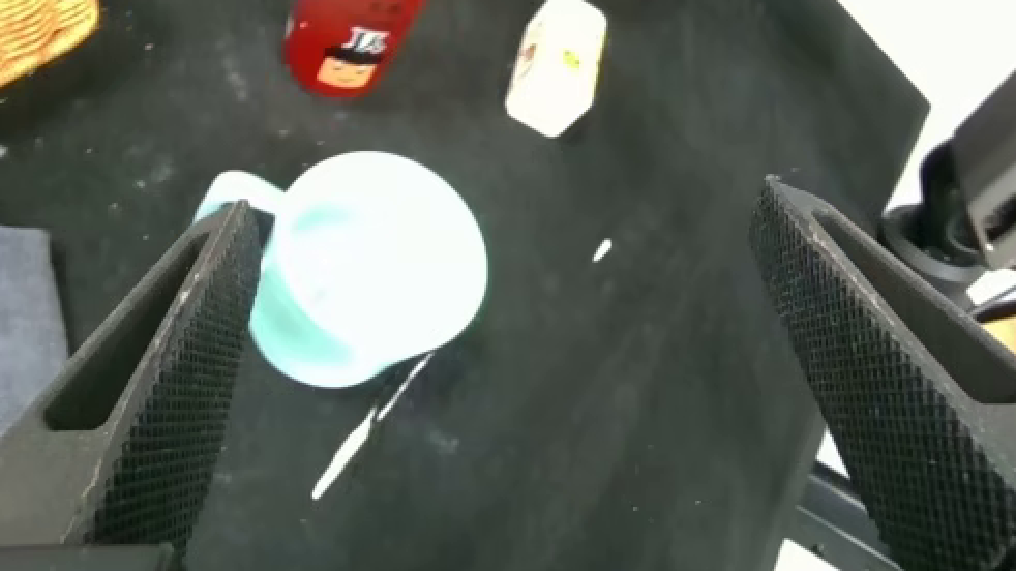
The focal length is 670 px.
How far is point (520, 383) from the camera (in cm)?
35.6
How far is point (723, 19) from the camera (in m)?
0.587
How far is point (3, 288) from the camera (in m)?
0.248
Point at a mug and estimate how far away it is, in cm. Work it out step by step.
Pixel: (365, 269)
Edge pixels: (314, 166), (401, 360)
Size in pixels = sqrt((401 - 314)^2 + (360 - 166)^2) = 213 px
Physical size ≈ 7.7 cm
Distance = focal length * physical size / size in pixels = 670 * 7.7 / 213 = 24.2 cm
